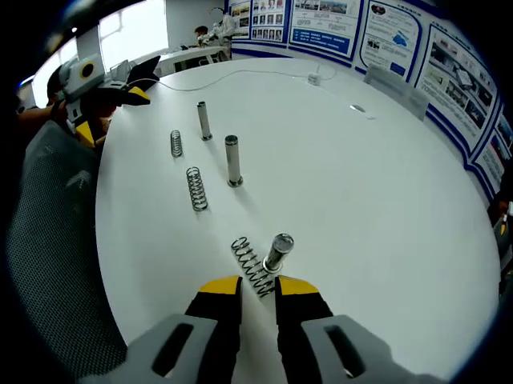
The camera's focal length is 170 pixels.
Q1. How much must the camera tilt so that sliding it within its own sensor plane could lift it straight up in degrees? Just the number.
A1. 54

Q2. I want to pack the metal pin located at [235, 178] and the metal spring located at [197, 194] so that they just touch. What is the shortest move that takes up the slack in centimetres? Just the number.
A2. 3

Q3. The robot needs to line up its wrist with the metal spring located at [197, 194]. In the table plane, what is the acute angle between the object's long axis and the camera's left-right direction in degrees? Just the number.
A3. 68

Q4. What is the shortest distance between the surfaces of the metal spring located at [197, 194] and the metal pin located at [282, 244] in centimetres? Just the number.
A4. 8

